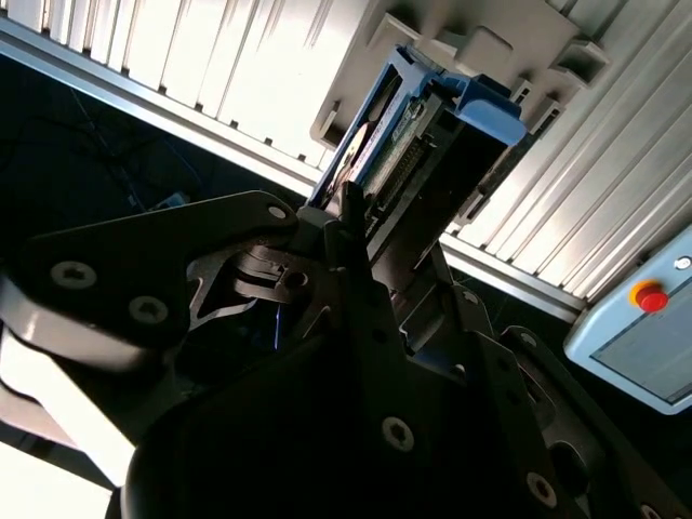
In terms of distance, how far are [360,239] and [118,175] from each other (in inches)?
59.61

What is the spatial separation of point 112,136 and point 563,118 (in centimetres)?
133.7

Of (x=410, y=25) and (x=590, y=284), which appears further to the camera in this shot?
(x=590, y=284)

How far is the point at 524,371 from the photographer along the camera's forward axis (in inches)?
4.52

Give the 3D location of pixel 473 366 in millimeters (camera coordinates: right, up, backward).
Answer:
(29, -25, -97)

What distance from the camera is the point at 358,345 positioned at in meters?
0.080

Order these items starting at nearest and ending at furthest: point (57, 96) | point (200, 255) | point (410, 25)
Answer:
1. point (200, 255)
2. point (410, 25)
3. point (57, 96)

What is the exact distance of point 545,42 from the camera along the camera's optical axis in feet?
1.301

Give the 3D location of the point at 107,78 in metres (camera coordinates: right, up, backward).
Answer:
(-0.245, 0.185, -0.437)

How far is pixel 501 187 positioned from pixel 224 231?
0.438 metres

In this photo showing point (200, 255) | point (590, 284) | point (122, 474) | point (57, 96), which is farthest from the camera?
point (57, 96)

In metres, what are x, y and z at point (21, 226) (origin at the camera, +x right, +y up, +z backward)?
(-1.155, 0.110, -1.509)

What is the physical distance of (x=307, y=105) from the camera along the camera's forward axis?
44.4cm

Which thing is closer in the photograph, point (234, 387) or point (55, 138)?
point (234, 387)

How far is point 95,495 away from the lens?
1.087 ft

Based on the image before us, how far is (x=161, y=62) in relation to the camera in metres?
0.428

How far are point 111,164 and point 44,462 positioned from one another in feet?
4.172

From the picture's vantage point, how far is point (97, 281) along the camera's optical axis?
0.234ft

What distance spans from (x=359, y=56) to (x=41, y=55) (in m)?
0.322

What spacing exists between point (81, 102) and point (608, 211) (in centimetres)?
142.8

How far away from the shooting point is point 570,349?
547 millimetres

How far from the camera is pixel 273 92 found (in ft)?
1.440

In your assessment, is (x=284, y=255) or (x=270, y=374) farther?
(x=284, y=255)
